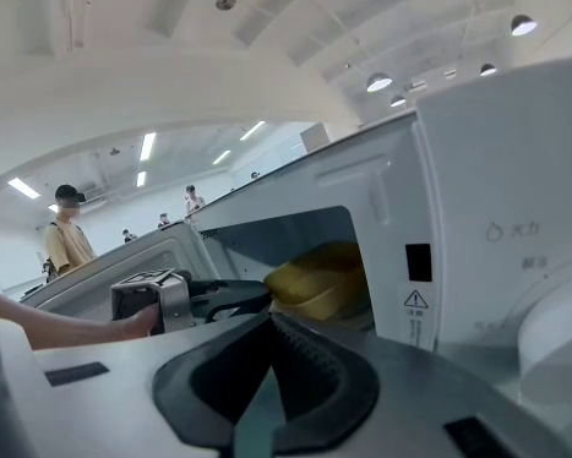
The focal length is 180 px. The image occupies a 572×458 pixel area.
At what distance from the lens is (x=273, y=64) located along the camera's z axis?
2.88 m

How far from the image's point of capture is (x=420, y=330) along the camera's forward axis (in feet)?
0.30

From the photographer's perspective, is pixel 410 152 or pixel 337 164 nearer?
pixel 410 152

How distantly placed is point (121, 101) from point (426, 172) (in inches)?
99.81

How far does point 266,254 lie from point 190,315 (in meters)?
0.27

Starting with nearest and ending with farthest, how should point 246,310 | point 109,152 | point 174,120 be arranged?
point 246,310, point 174,120, point 109,152

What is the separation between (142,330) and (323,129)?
5.44 metres

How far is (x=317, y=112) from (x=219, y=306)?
4584mm

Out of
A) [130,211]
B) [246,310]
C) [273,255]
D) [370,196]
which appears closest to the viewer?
[370,196]

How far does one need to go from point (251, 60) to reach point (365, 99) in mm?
3941

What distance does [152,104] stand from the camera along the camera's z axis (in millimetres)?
1523

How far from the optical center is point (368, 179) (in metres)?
0.08

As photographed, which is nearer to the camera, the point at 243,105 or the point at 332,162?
the point at 332,162

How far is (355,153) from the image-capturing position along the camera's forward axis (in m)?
0.08

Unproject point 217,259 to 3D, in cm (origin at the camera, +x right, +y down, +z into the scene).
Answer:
(-12.5, 5.6, 32.2)

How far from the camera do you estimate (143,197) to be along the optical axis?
4367mm

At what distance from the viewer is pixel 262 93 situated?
2677 mm

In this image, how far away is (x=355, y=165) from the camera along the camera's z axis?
0.273 ft

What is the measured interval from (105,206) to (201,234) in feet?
18.95

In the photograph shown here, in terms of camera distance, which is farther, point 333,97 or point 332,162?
point 333,97

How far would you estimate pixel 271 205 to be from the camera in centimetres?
13.6

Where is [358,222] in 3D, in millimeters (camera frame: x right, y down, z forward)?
(39, -3, 96)

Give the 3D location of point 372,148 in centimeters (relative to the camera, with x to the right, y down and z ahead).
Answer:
(3.9, -3.5, 7.4)
